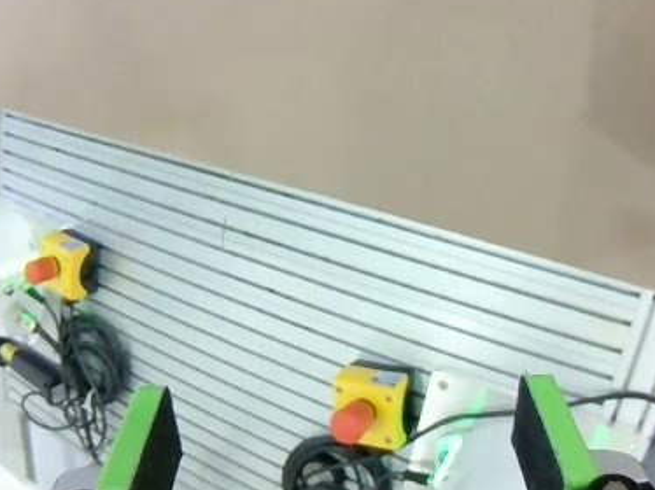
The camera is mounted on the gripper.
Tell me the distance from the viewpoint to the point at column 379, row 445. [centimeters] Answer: 65.7cm
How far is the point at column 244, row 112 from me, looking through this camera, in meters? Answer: 0.552m
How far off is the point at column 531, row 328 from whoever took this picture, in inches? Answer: 24.1in
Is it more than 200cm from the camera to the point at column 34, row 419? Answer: no
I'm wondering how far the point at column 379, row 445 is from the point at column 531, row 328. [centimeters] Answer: 20.3cm
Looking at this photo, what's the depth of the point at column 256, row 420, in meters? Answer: 0.817m
